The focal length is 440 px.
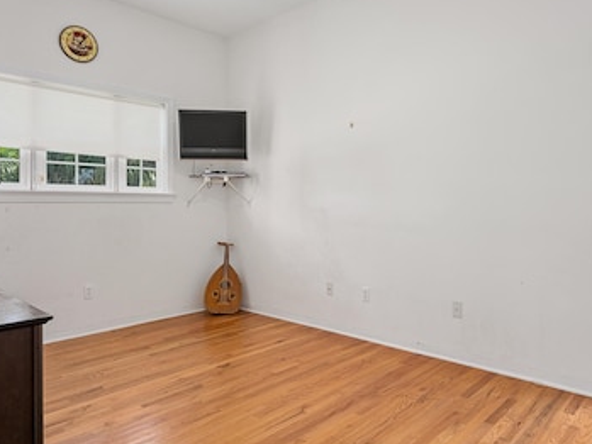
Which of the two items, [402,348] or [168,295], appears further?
[168,295]

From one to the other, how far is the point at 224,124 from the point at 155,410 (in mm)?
2835

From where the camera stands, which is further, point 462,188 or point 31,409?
point 462,188

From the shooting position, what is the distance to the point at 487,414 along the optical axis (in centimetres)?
238

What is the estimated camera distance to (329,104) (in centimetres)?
393

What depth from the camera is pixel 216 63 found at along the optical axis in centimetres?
488

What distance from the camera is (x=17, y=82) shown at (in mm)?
3701

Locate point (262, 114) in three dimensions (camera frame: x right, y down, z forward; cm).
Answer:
(-33, -114, 461)

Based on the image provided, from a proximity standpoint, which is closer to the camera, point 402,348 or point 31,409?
point 31,409

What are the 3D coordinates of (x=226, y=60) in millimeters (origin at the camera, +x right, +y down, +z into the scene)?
(-756, -1832, 4964)

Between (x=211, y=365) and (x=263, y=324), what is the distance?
110cm

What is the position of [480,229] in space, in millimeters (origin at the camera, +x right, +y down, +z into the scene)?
(1291, 49, 2963)

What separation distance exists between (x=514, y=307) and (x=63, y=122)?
153 inches

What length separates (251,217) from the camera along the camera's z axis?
478cm

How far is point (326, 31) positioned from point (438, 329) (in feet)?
8.93

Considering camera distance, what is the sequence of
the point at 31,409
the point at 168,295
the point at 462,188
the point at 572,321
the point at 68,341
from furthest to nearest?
the point at 168,295
the point at 68,341
the point at 462,188
the point at 572,321
the point at 31,409

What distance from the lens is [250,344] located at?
3.66 m

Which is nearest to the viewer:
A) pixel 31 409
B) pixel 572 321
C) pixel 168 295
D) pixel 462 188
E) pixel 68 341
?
pixel 31 409

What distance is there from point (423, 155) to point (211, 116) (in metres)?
2.26

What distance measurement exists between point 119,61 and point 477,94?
3.19 meters

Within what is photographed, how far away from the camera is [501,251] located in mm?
2870

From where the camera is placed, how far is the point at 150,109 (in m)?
4.48

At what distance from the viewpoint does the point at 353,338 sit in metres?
3.79
